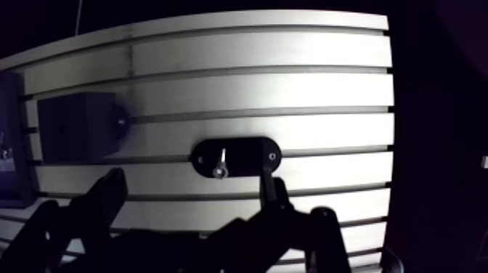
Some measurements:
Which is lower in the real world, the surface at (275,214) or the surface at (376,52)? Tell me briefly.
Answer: The surface at (376,52) is lower.
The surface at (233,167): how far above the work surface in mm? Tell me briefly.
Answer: It's 20mm up.
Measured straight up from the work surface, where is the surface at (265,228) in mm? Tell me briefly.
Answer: It's 224mm up.
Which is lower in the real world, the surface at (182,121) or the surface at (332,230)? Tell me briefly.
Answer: The surface at (182,121) is lower.
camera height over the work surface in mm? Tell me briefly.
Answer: It's 324mm up.
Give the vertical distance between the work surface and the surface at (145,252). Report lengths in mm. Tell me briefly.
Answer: It's 242mm up.
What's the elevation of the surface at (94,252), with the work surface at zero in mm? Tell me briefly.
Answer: It's 246mm up.
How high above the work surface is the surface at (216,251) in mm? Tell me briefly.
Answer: It's 240mm up.
